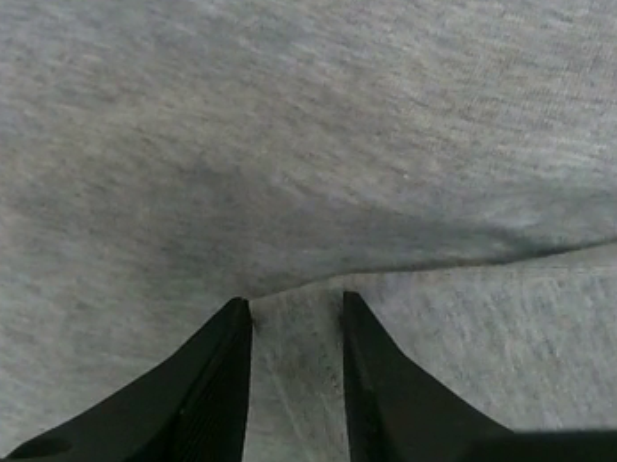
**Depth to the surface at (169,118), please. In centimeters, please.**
Close to 14.8 centimeters.

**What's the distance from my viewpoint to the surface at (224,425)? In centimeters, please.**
It's 11.4 centimeters away.

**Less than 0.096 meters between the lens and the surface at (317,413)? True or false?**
false

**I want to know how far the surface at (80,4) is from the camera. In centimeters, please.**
Somewhere near 14.5 centimeters.

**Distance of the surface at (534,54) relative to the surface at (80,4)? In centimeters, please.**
Looks like 9.3 centimeters.

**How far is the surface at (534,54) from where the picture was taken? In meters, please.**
That's 0.138 meters.

